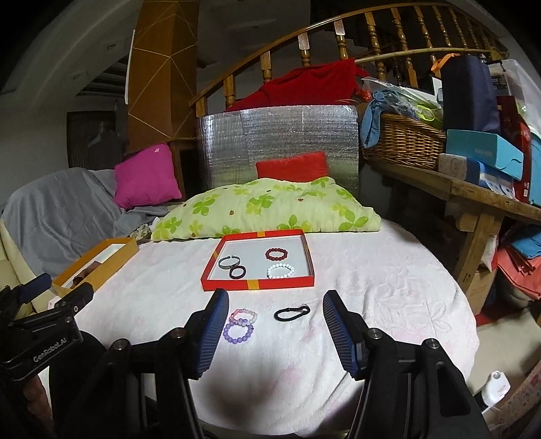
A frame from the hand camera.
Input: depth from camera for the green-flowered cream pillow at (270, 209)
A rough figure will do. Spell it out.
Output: Seven hundred thirty-four millimetres
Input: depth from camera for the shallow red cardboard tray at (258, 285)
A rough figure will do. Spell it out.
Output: Four hundred fifty-four millimetres
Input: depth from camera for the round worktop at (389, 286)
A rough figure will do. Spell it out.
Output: Four hundred twenty-seven millimetres
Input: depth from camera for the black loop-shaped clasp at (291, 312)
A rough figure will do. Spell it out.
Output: Three hundred eighty-eight millimetres
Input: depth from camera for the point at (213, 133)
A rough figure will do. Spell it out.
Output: One thousand one hundred sixty-five millimetres
